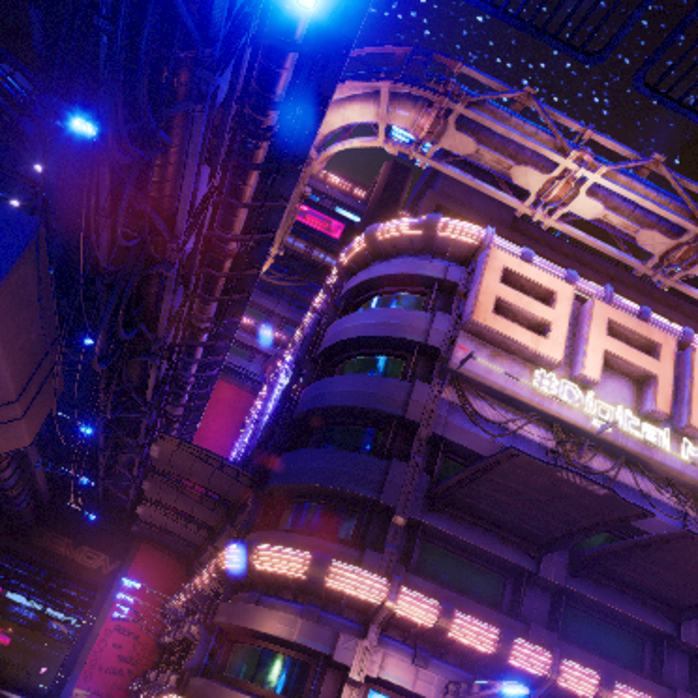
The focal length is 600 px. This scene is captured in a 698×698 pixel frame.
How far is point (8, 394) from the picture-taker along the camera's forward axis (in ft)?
56.4

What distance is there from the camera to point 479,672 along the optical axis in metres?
16.6

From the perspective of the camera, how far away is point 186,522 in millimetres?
29849

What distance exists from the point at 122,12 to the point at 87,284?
20249mm

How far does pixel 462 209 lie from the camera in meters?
27.4

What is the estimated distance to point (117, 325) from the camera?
15045 mm

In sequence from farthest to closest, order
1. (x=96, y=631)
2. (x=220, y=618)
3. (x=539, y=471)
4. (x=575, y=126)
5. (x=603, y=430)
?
(x=96, y=631) > (x=575, y=126) > (x=603, y=430) > (x=220, y=618) > (x=539, y=471)

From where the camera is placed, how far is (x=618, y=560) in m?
17.8

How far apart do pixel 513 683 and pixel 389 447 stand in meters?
7.77

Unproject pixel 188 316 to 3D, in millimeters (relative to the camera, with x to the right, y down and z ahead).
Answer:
(-6324, -1233, 23169)

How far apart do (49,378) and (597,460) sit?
19.2 metres

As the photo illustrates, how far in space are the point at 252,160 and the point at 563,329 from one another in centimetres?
1162

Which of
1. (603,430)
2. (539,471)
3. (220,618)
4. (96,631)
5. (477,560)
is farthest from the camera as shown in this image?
(96,631)

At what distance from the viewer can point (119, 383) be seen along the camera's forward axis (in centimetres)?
2238

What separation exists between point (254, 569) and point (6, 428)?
10080mm

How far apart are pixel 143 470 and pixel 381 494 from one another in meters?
22.8

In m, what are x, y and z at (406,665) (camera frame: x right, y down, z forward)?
(1.56, 8.66, 15.83)

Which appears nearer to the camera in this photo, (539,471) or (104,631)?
(539,471)

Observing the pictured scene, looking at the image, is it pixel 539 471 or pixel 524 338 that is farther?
pixel 524 338

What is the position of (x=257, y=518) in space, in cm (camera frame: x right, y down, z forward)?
(-316, 591, 2000)

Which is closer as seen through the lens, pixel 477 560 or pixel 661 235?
pixel 477 560

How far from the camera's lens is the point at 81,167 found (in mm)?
20868

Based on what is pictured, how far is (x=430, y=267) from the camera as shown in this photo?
23.4 metres
